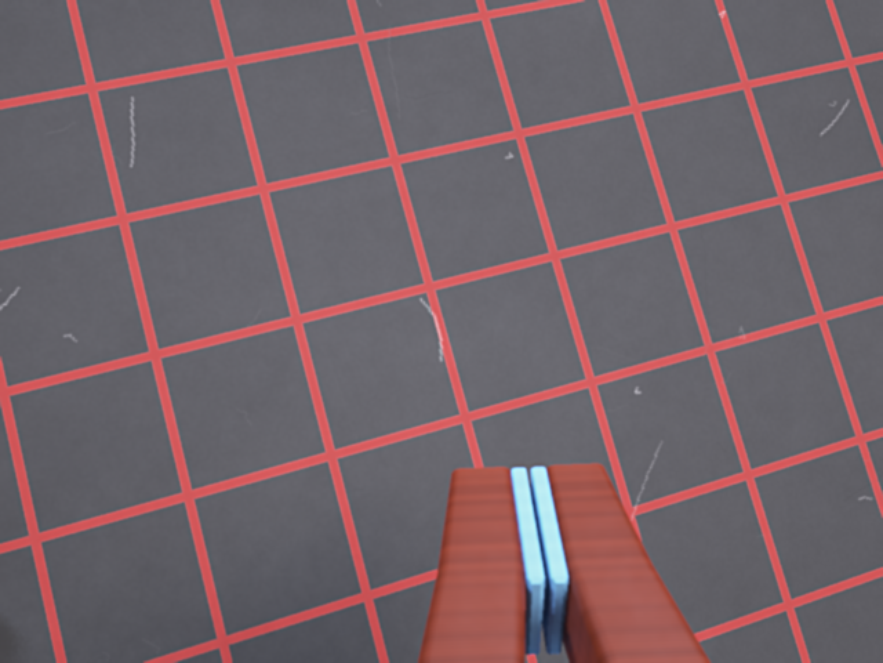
- Where is the spot at (860, 39) left-right relative to the gripper fingers, and how far?
- Roughly 8 cm to the right.
- I need to line up with the spot at (758, 441). How far sideways?
- For the spot at (758, 441): 5 cm to the right.
- Is the separation between the spot at (660, 307) and the tool tip below 3 cm? Return a boolean.
- False
